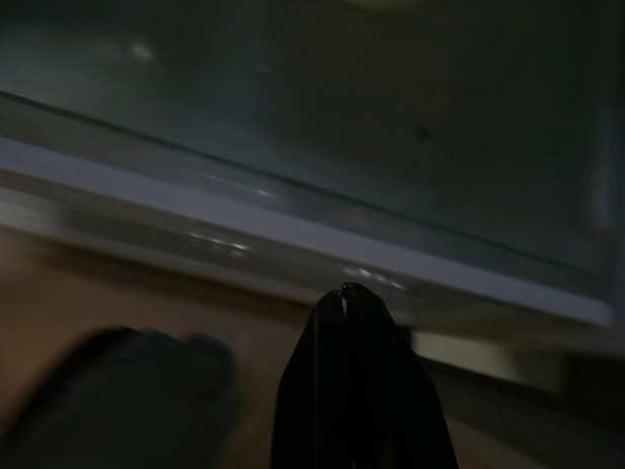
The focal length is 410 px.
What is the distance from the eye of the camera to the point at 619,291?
0.588ft

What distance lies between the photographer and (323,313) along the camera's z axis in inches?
3.52

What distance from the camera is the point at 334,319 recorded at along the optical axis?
0.287 feet

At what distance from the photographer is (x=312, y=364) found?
77 mm

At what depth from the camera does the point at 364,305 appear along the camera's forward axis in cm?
9.0

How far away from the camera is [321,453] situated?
0.216ft

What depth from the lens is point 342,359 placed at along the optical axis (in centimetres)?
7.9
